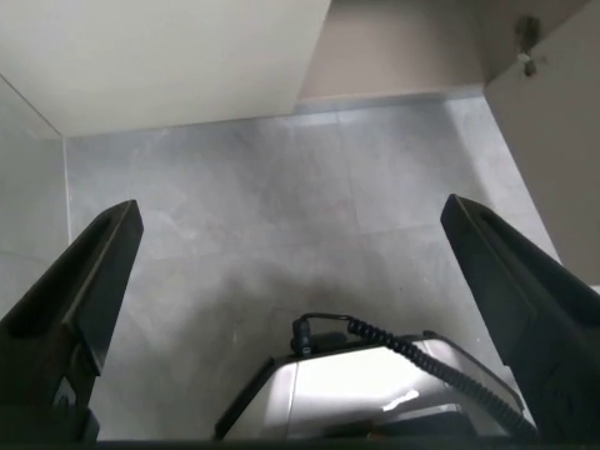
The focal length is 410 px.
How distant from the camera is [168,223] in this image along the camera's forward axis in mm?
760

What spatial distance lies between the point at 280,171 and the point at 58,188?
416 mm

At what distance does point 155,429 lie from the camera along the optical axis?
695 millimetres

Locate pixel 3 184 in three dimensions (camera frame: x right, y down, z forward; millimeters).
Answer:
(-384, -53, 495)

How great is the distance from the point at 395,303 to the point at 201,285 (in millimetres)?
383

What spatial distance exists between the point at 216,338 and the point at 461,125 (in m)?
0.698

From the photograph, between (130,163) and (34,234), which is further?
(130,163)

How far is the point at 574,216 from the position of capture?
0.719 metres

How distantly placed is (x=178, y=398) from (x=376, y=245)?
18.85 inches

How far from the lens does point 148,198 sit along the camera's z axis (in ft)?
2.490

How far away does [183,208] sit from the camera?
0.772m

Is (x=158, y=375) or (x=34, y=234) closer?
(x=34, y=234)

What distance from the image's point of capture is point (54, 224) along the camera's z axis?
25.83 inches

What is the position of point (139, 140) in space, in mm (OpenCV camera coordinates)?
(-315, -165, 779)

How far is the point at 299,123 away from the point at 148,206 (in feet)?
1.165

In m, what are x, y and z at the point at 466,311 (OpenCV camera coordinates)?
(0.335, 0.176, 0.855)

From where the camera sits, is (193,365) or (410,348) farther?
(193,365)

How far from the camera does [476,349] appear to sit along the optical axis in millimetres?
844

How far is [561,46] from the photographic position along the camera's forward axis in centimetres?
66.9

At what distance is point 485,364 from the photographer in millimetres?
840

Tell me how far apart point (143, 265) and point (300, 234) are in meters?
0.307
